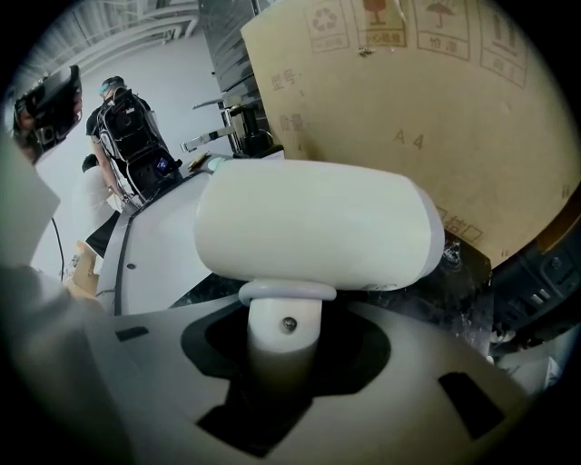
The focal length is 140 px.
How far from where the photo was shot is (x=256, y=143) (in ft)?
0.63

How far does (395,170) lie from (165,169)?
111.9 cm

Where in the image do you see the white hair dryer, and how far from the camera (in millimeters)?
[318,237], 57 millimeters

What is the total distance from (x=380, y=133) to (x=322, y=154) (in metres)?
0.11

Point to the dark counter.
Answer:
(454, 295)

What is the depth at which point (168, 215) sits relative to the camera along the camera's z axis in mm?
371

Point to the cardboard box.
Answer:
(409, 109)

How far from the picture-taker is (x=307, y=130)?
0.21m

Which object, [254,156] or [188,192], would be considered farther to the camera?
[188,192]

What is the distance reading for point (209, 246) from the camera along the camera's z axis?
0.06m

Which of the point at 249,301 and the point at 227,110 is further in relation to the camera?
the point at 227,110

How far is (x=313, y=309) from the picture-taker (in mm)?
66

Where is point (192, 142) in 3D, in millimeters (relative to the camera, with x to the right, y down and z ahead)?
(-185, -166, 205)

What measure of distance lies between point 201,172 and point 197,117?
1777mm

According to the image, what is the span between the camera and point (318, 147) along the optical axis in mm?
217

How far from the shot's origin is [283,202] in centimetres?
5.7

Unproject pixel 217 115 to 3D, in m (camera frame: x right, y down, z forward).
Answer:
(-1.003, -1.594, 1.478)

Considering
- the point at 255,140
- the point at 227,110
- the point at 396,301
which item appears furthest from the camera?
the point at 227,110

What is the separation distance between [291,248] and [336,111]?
20.4 cm

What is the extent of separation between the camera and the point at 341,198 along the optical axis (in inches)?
2.22
